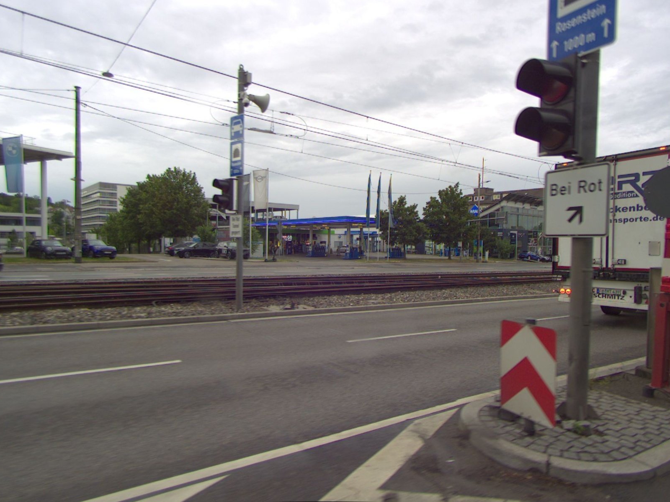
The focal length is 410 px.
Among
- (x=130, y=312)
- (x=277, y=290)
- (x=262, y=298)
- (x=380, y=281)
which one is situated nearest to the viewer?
(x=130, y=312)

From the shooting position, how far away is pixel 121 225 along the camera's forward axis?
218 feet

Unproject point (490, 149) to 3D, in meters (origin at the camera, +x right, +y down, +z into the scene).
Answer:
(1.48, -0.92, 3.94)

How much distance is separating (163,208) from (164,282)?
154 feet

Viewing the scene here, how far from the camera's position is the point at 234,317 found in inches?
381

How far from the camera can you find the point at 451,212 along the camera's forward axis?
187ft

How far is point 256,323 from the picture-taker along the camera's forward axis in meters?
9.00

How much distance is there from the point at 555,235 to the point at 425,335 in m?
4.66

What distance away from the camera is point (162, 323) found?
8.66 meters

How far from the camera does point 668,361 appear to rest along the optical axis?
5.18 meters

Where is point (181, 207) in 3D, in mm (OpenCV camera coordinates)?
(-20400, -5576, 54543)

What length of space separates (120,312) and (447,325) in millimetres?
7280

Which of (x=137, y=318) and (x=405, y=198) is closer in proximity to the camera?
(x=137, y=318)

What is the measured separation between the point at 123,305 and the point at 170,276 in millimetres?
7559

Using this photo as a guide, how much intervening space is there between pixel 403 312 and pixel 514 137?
7832 mm

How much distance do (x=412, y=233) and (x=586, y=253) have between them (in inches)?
1584

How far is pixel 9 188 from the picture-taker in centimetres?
2804

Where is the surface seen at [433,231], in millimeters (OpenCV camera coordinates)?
(13677, -2568, 57430)

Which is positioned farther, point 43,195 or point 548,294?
point 43,195

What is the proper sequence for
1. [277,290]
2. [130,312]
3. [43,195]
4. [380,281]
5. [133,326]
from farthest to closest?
1. [43,195]
2. [380,281]
3. [277,290]
4. [130,312]
5. [133,326]

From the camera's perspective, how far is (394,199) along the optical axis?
177 ft

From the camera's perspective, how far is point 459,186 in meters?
57.1

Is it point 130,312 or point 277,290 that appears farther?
point 277,290
